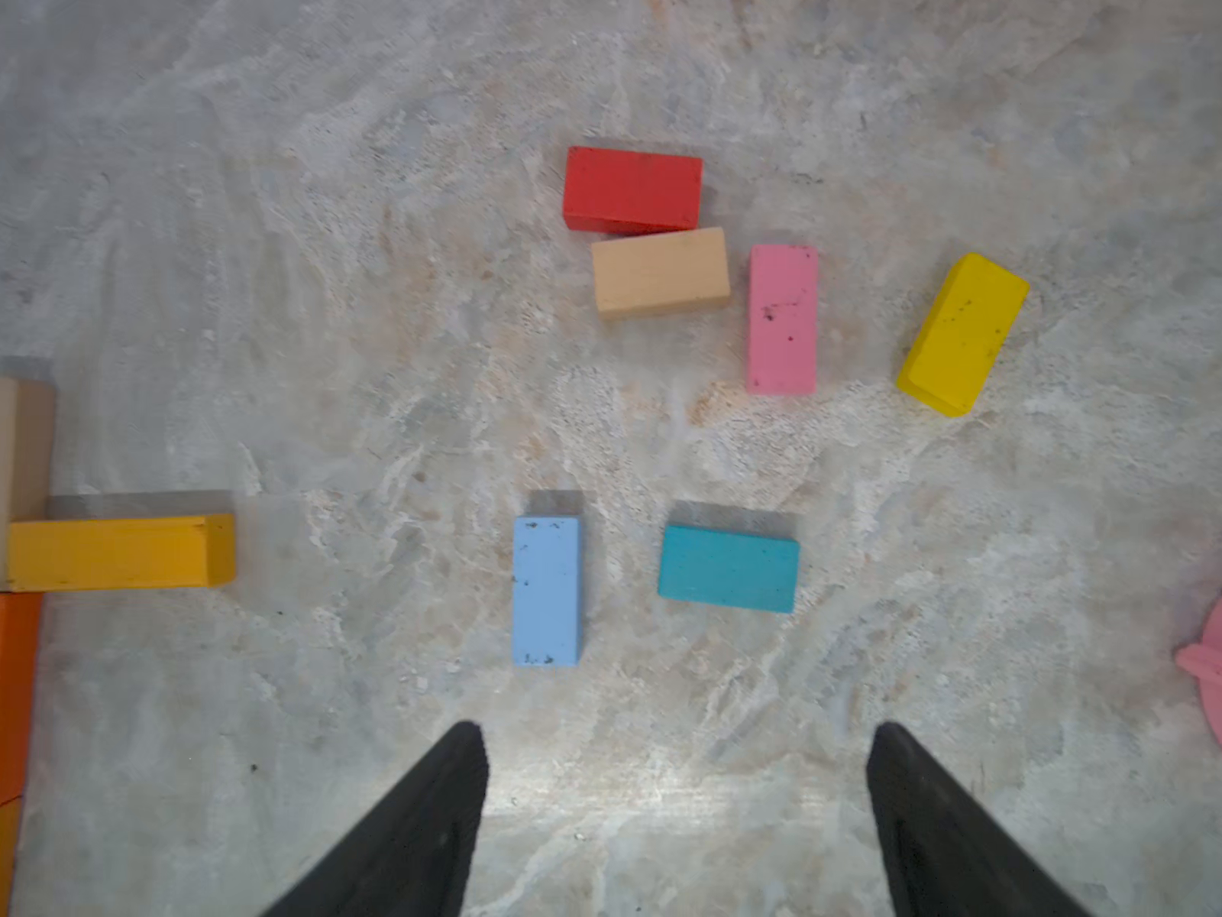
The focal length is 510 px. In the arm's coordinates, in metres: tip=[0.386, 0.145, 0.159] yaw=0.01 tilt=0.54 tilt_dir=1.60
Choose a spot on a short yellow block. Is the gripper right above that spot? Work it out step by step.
Short yellow block: at (80, 552)
Spot straight below the gripper: (689, 602)
Offset right in the picture ~ -0.272 m
Offset up in the picture ~ 0.021 m
Picture right, in the arm's axes = (cos(yaw), sin(yaw)) = (cos(0.01), sin(0.01)) = (1.000, 0.010)
Picture up, in the arm's axes = (-sin(yaw), cos(yaw)) = (-0.010, 1.000)
Move = offset right * picture right + offset up * picture up = -0.272 * (1.000, 0.010) + 0.021 * (-0.010, 1.000) = (-0.272, 0.018) m
Target = tip + move = (0.386, 0.145) + (-0.272, 0.018) = (0.114, 0.163) m
Distance to move = sqrt((-0.272)**2 + 0.018**2) = 0.273 m
Lined up (within 0.02 m)? 0.273 >= 0.02, so no
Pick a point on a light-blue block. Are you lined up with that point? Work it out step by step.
Light-blue block: at (548, 536)
Spot straight below the gripper: (689, 602)
Offset right in the picture ~ -0.062 m
Offset up in the picture ~ 0.029 m
Picture right, in the arm's axes = (cos(yaw), sin(yaw)) = (cos(0.01), sin(0.01)) = (1.000, 0.010)
Picture up, in the arm's axes = (-sin(yaw), cos(yaw)) = (-0.010, 1.000)
Move = offset right * picture right + offset up * picture up = -0.062 * (1.000, 0.010) + 0.029 * (-0.010, 1.000) = (-0.062, 0.028) m
Target = tip + move = (0.386, 0.145) + (-0.062, 0.028) = (0.324, 0.173) m
Distance to move = sqrt((-0.062)**2 + 0.028**2) = 0.068 m
Lined up (within 0.02 m)? 0.068 >= 0.02, so no
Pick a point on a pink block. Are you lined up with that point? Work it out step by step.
Pink block: at (783, 265)
Spot straight below the gripper: (689, 602)
Offset right in the picture ~ 0.041 m
Offset up in the picture ~ 0.142 m
Picture right, in the arm's axes = (cos(yaw), sin(yaw)) = (cos(0.01), sin(0.01)) = (1.000, 0.010)
Picture up, in the arm's axes = (-sin(yaw), cos(yaw)) = (-0.010, 1.000)
Move = offset right * picture right + offset up * picture up = 0.041 * (1.000, 0.010) + 0.142 * (-0.010, 1.000) = (0.040, 0.142) m
Target = tip + move = (0.386, 0.145) + (0.040, 0.142) = (0.426, 0.287) m
Distance to move = sqrt(0.040**2 + 0.142**2) = 0.148 m
Lined up (within 0.02 m)? 0.148 >= 0.02, so no
